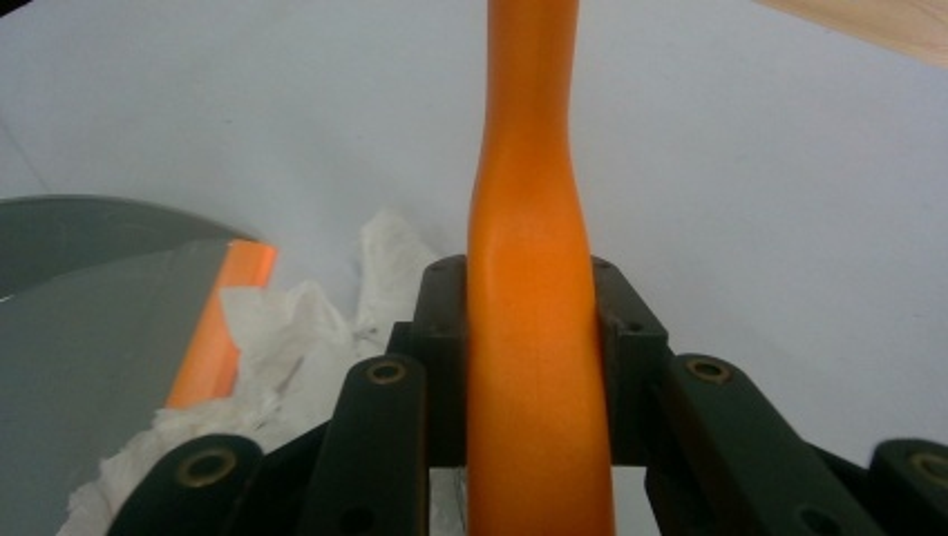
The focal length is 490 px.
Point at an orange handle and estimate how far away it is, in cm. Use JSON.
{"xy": [537, 434], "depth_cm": 7.4}
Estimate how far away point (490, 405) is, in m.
0.077
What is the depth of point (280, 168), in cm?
21.5
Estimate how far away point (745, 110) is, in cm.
20.3
